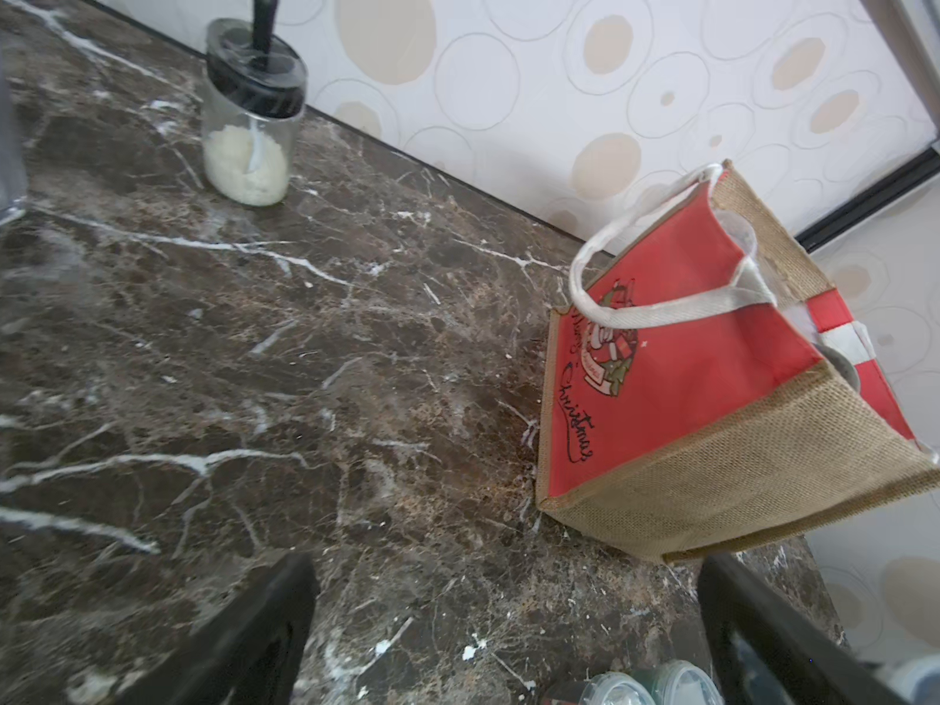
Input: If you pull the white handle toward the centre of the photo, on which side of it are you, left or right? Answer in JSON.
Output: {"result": "left"}
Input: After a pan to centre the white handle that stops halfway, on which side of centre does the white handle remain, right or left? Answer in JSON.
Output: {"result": "right"}
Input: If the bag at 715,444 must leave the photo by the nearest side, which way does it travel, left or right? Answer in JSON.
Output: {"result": "right"}
